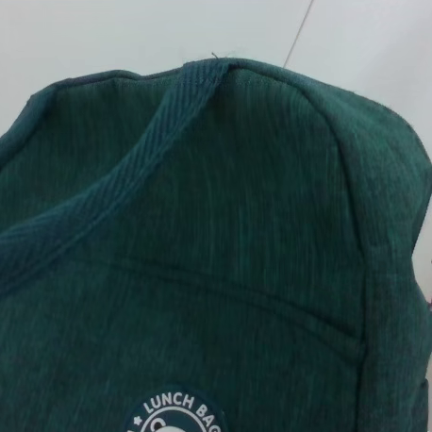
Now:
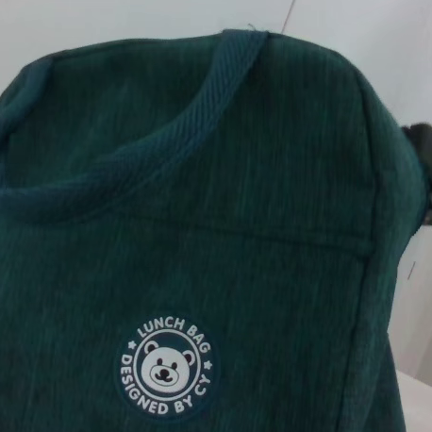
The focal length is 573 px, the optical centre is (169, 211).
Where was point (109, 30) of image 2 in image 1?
[116, 64]
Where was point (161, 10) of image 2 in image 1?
[168, 46]
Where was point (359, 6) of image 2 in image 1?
[357, 47]
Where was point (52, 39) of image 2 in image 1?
[59, 71]
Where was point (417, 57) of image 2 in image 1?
[409, 98]
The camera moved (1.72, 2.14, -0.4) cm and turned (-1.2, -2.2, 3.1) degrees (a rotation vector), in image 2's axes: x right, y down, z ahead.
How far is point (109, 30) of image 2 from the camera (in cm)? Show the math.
Match in image 1: (116, 64)
Lens distortion: small
With the camera's turn undone = (116, 64) rotated by (1.2, 2.2, -3.1) degrees = (130, 54)
Shift in y = 54 - 30 = 24 px
Pixels from centre = 54 - 211 = -157 px
Depth = (focal length × move down - pixels from centre × move ahead) / shift = (573 × 2.14 - (-157) × (-0.4)) / 24 = (1226.22 - 62.8) / 24 = 1163.42 / 24 = 48.5 cm
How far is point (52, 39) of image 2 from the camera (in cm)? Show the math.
Match in image 1: (59, 71)
Lens distortion: small
With the camera's turn undone = (59, 71) rotated by (1.2, 2.2, -3.1) degrees = (73, 65)
Shift in y = 65 - 39 = 26 px
Pixels from centre = 65 - 211 = -146 px
Depth = (focal length × move down - pixels from centre × move ahead) / shift = (573 × 2.14 - (-146) × (-0.4)) / 26 = (1226.22 - 58.4) / 26 = 1167.82 / 26 = 44.9 cm
